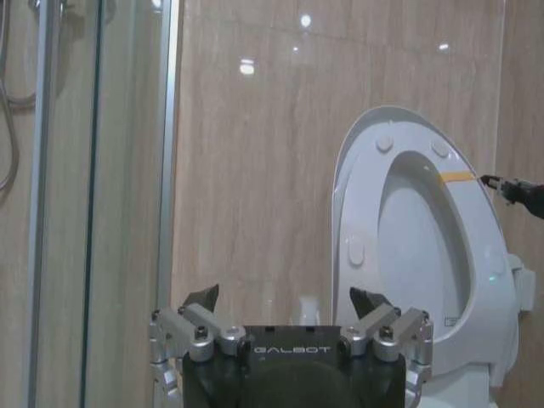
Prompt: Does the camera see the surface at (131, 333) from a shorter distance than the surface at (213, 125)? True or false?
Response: True.

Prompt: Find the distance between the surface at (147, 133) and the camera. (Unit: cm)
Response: Around 72.8cm.

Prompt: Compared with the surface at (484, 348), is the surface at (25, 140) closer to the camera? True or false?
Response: False.

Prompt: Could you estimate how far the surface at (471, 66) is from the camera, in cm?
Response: Around 93.0cm.

